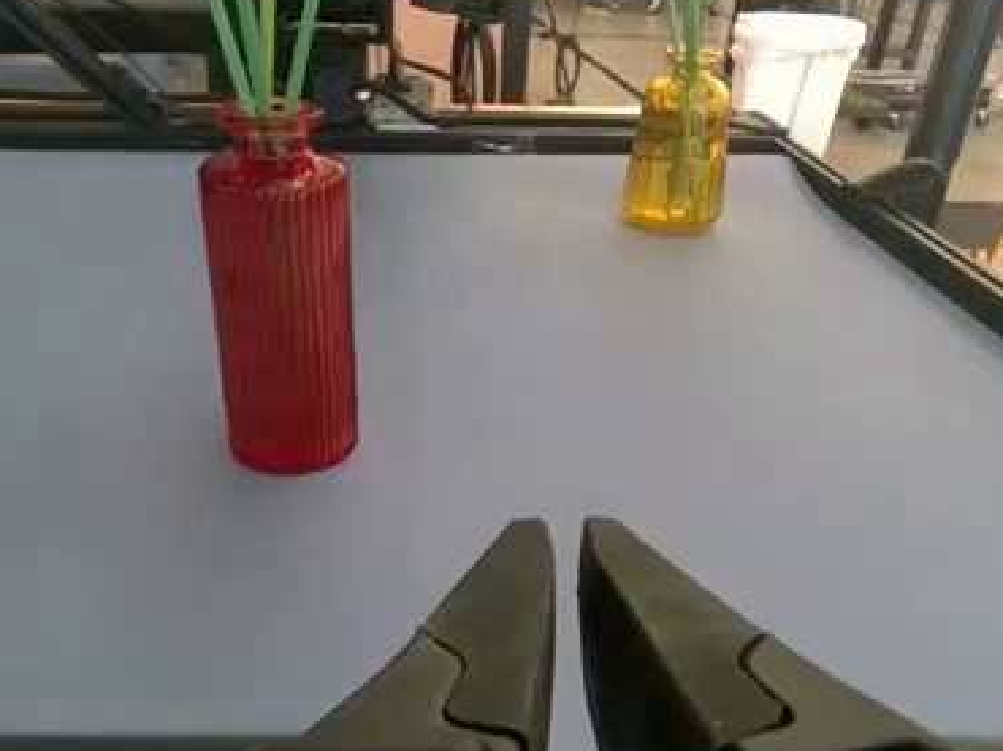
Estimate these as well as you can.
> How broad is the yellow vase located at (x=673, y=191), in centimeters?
5.9
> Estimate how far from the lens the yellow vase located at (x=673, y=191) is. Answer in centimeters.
59.8
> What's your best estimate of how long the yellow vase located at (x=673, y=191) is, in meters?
0.114
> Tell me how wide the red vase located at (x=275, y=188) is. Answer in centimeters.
5.0
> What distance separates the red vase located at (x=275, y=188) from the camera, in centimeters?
28.9
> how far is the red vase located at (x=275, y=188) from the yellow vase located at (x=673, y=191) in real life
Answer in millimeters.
374
